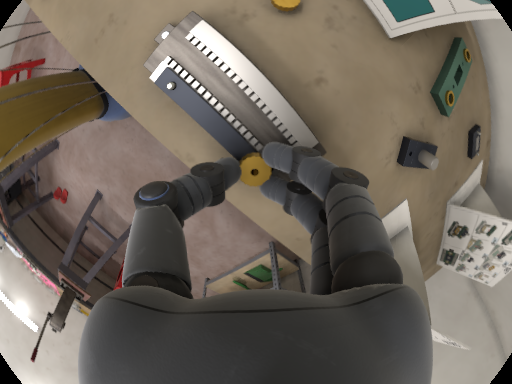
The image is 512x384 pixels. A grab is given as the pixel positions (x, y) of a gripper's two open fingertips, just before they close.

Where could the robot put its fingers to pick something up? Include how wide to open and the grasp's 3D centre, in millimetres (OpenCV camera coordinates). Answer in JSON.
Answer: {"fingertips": [[414, 174], [426, 135]], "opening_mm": 62, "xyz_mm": [240, -53, 185]}

